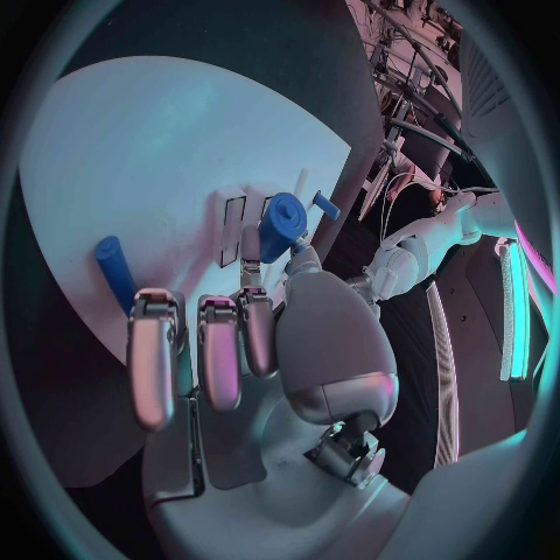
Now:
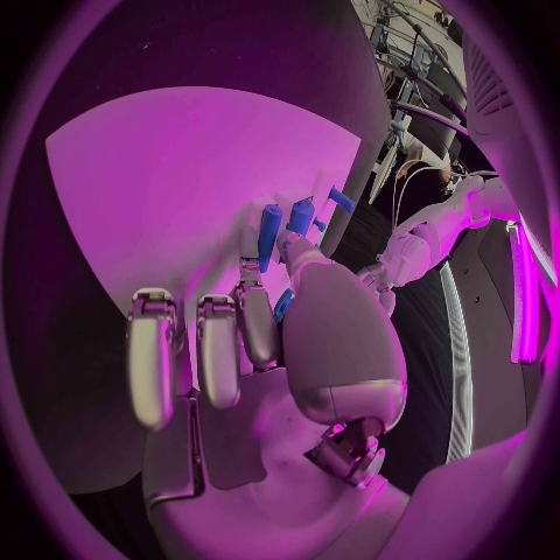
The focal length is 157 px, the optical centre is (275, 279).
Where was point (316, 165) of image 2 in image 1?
[300, 163]
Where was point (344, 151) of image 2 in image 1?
[333, 157]
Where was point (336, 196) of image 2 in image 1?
[322, 203]
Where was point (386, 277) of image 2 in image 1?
[371, 289]
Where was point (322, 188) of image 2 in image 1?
[306, 190]
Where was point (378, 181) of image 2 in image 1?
[369, 199]
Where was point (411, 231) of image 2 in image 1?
[398, 244]
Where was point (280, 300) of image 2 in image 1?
hidden
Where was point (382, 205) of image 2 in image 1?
[370, 223]
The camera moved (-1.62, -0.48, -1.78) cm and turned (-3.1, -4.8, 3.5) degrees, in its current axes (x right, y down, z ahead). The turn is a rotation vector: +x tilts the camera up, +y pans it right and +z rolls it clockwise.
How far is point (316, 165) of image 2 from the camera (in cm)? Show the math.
Same point in image 1: (300, 163)
Lens distortion: too large to triangulate
Depth ≈ 17.2 cm
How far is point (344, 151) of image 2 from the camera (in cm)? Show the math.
Same point in image 1: (333, 157)
Lens distortion: too large to triangulate
Depth ≈ 21.6 cm
